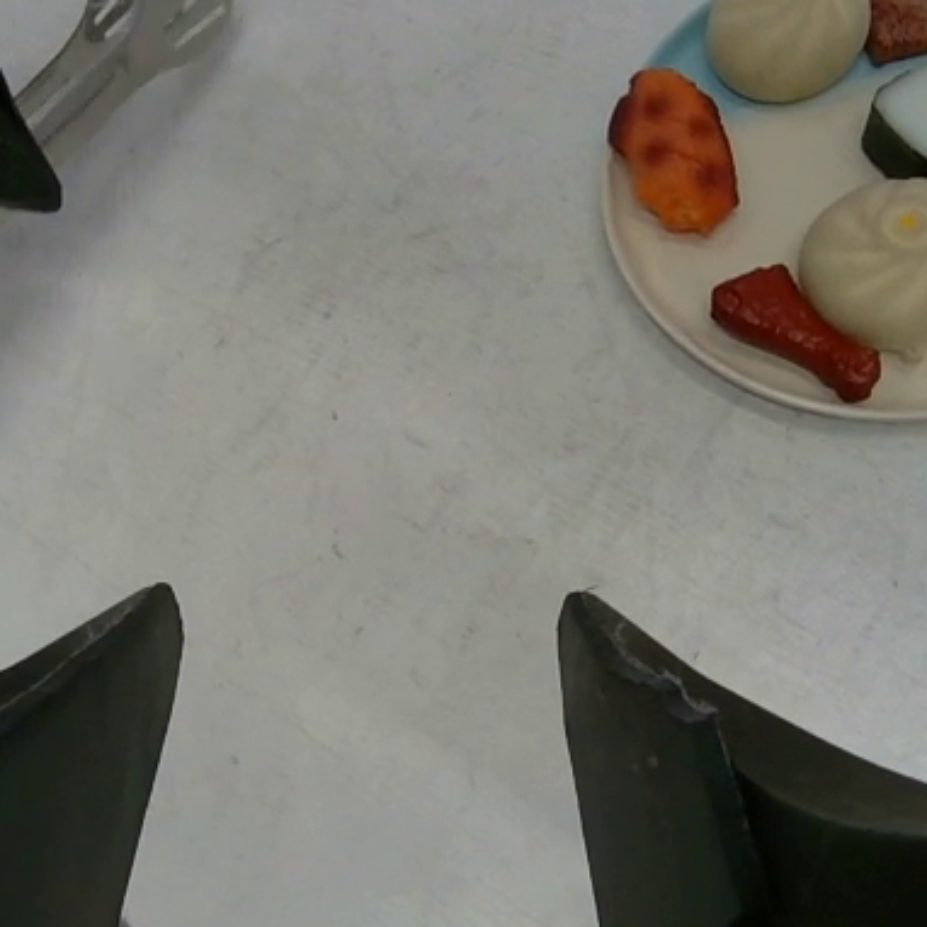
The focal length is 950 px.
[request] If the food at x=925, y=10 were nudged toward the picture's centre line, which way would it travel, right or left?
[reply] left
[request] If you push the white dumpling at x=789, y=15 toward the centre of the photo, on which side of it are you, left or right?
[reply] right
